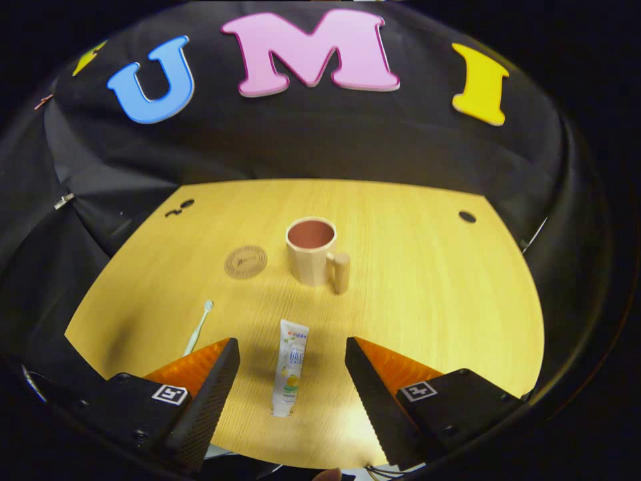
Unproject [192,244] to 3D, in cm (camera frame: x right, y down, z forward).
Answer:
(-31.7, 1.1, 46.6)

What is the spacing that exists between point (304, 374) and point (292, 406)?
58 millimetres

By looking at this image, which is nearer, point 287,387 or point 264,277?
point 287,387

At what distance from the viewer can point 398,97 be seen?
1.192ft

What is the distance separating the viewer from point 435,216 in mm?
495

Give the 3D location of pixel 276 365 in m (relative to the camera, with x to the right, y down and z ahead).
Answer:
(-0.055, 0.201, 0.252)

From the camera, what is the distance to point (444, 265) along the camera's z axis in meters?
0.378

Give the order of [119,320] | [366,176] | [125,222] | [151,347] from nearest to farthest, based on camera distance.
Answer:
[151,347] → [119,320] → [366,176] → [125,222]

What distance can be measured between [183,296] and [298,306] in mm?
236

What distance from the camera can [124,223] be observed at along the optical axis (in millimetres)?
698

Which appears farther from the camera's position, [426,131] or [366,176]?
[366,176]

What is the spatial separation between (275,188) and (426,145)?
470mm

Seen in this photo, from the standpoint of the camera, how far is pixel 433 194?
571 millimetres

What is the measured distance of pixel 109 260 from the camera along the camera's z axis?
63.4 centimetres

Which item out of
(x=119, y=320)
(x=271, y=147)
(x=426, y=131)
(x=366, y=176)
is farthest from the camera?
(x=366, y=176)

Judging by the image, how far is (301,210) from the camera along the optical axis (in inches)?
21.09

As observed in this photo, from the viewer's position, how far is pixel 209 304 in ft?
1.081

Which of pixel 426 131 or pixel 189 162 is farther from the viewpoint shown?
pixel 189 162

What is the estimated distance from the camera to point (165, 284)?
1.216 feet

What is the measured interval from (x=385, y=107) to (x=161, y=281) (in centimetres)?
69.1

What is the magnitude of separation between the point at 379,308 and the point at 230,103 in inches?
23.80

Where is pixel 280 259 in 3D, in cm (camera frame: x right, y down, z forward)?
(-7.9, 4.3, 41.4)

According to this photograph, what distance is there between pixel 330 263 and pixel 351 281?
74 mm
